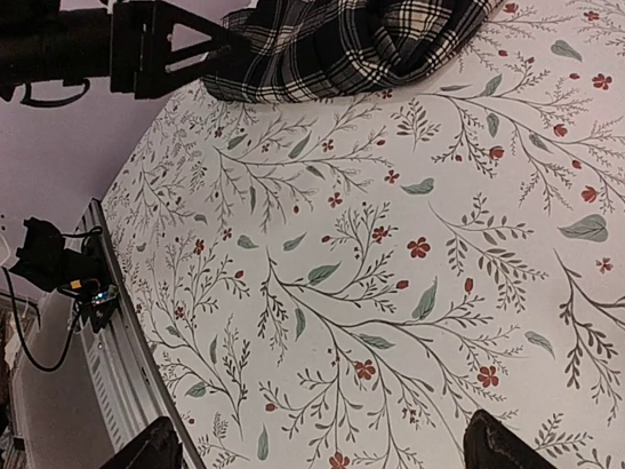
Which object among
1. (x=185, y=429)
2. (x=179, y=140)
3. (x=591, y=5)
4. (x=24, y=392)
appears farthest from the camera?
(x=24, y=392)

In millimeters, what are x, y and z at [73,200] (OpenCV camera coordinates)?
(-476, -68, 676)

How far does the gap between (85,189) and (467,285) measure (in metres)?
0.713

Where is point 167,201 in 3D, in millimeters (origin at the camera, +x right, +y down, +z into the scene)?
(-199, -45, 509)

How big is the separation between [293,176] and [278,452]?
0.253m

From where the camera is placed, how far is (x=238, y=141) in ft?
1.511

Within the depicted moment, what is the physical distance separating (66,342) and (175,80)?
1.728 feet

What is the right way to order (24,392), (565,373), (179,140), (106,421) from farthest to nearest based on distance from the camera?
(24,392)
(179,140)
(106,421)
(565,373)

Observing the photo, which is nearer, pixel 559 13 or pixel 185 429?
pixel 559 13

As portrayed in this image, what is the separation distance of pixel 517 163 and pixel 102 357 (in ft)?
1.795

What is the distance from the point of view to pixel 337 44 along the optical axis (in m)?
0.323

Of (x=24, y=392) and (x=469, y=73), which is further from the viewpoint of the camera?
(x=24, y=392)

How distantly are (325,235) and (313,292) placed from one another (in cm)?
5.0

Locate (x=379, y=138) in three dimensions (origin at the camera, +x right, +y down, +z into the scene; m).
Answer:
(0.059, -0.084, 0.335)

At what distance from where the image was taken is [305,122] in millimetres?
400

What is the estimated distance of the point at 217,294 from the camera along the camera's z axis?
1.259 feet

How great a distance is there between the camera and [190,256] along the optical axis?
432 mm

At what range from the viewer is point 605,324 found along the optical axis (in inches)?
7.22

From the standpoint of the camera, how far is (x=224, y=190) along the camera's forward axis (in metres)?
0.439

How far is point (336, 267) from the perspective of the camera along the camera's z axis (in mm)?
313

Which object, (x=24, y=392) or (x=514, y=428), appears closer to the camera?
(x=514, y=428)

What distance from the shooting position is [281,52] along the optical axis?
399 millimetres

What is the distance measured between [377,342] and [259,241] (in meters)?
0.160
